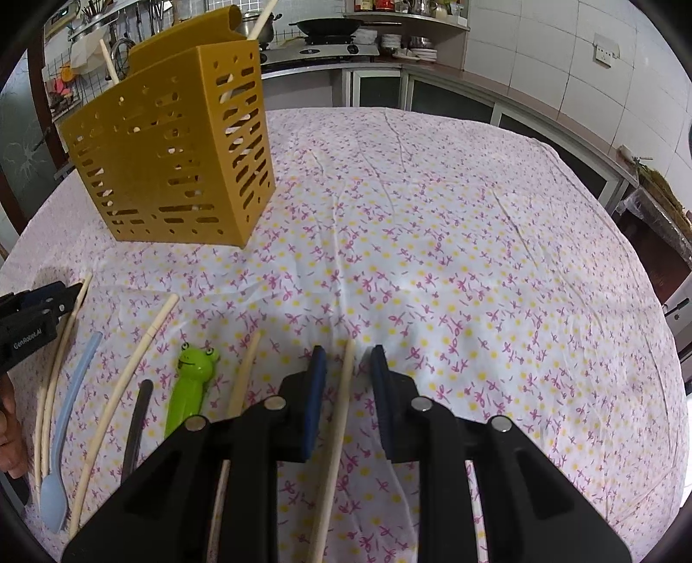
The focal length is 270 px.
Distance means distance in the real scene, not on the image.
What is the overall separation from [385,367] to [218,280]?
0.113 m

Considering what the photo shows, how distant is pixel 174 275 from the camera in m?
0.154

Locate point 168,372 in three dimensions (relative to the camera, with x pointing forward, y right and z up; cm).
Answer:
(11.5, -9.7, -4.8)

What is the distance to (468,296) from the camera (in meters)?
0.145

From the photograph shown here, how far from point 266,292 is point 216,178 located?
73mm

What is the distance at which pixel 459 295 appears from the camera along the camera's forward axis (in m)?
0.145

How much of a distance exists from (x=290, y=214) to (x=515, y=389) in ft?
0.602

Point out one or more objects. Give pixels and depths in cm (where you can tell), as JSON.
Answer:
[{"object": "green frog-handled utensil", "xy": [190, 381], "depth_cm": 10.6}, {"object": "black handle", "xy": [136, 425]}, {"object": "light blue spoon", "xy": [53, 503]}, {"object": "yellow slotted utensil holder", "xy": [173, 165], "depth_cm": 12.1}]

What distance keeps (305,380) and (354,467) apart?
0.047 meters

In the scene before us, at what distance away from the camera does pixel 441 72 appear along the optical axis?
0.816m

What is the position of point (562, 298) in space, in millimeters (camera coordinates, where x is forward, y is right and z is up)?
(142, 152, -9)

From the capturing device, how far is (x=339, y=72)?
86.1 cm

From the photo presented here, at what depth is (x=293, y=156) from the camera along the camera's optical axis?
246mm

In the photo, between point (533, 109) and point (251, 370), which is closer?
point (251, 370)

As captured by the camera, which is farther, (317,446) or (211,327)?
(211,327)

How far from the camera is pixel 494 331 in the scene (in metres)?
0.130

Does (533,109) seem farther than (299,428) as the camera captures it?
Yes

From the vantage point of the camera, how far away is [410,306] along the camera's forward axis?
14.1 centimetres
